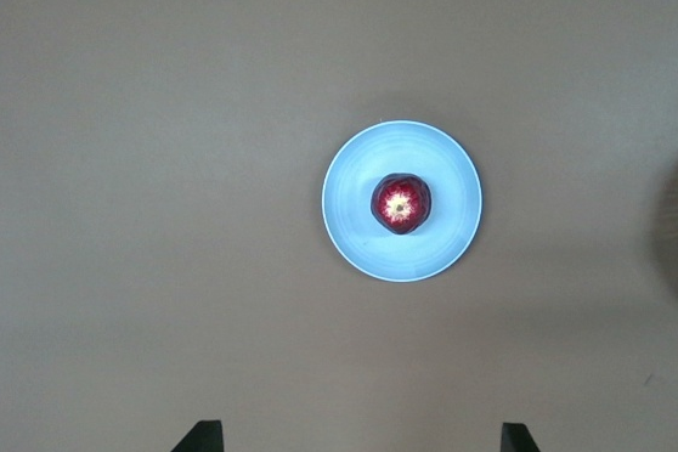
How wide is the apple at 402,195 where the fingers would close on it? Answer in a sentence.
The width of the apple at 402,195 is 0.068 metres.

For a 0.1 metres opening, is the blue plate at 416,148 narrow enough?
Nope.

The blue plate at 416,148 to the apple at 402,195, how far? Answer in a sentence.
In the real scene, the blue plate at 416,148 and the apple at 402,195 are separated by 0.094 metres, point to point.

